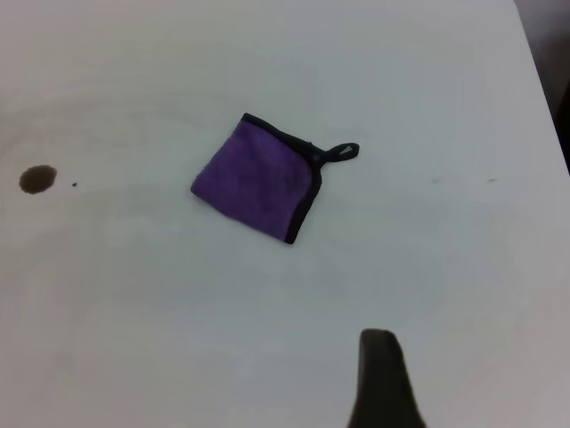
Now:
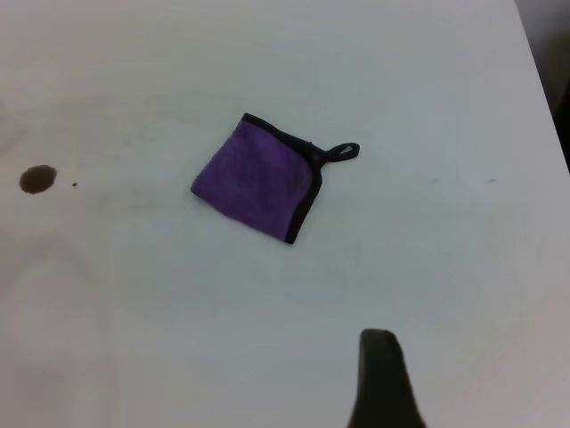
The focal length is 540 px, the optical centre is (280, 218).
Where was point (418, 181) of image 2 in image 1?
[417, 181]
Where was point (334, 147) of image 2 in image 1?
[334, 147]
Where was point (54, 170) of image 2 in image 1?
[54, 170]
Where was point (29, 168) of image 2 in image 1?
[29, 169]
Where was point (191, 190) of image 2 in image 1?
[191, 190]
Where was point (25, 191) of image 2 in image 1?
[25, 191]
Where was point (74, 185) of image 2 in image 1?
[74, 185]
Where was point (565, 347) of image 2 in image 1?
[565, 347]
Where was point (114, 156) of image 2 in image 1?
[114, 156]
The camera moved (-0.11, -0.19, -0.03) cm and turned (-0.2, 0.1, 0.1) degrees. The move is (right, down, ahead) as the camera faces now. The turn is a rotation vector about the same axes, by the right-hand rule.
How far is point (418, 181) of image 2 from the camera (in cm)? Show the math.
In image 1: (417, 181)
Lens distortion: small
Without the rotation = (417, 181) rotated by (0.2, -0.1, -0.1) degrees = (416, 179)
Disparity in x = 416 - 418 = -2 px, too small to triangulate
Depth by eye ≈ 56.8 cm
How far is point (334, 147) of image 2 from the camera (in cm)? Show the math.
In image 1: (334, 147)
Lens distortion: small
Without the rotation = (334, 147) rotated by (0.2, -0.1, -0.1) degrees = (333, 145)
Disparity in y = 145 - 147 = -2 px, too small to triangulate
Depth by eye ≈ 58.5 cm
